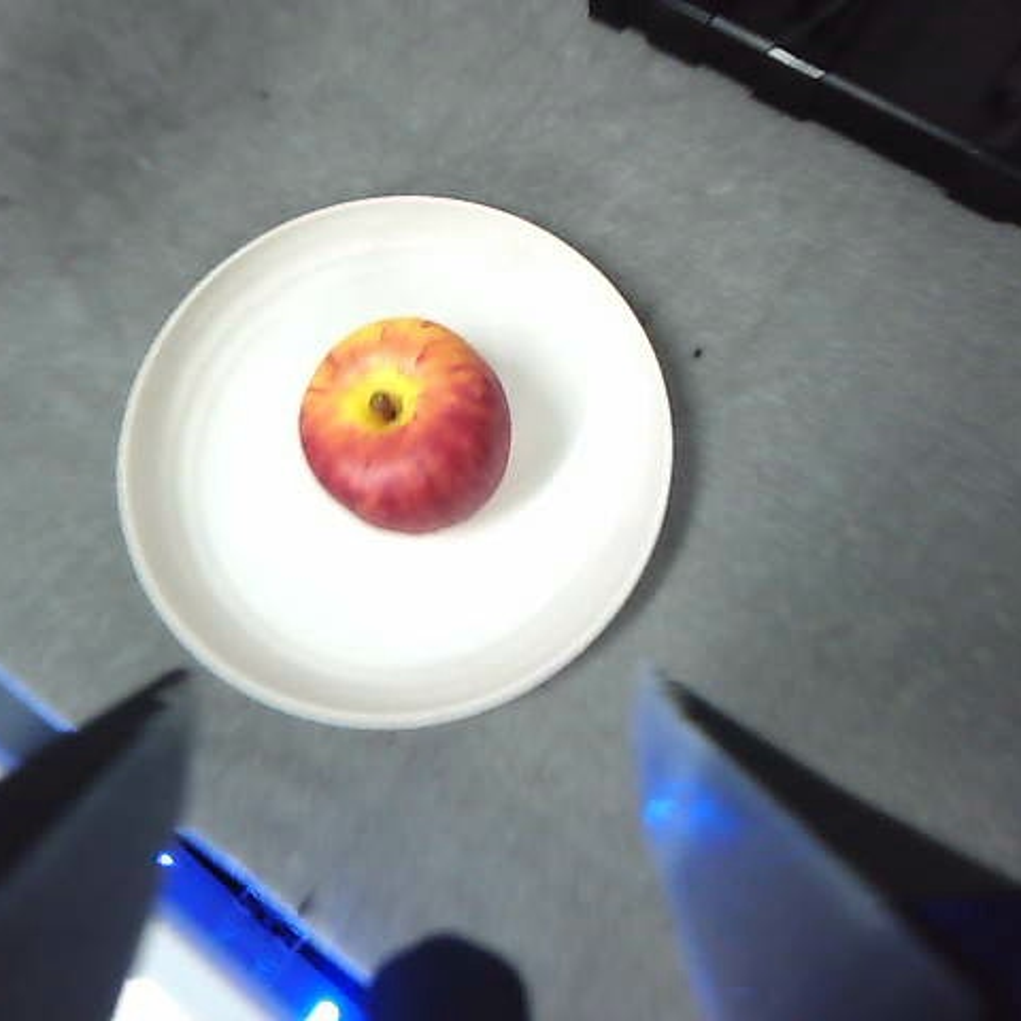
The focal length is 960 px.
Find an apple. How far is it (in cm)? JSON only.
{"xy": [405, 420], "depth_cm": 30.5}
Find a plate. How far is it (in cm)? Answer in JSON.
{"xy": [347, 622], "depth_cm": 34.9}
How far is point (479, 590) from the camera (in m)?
0.347
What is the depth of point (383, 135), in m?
0.404
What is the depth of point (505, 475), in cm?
35.8
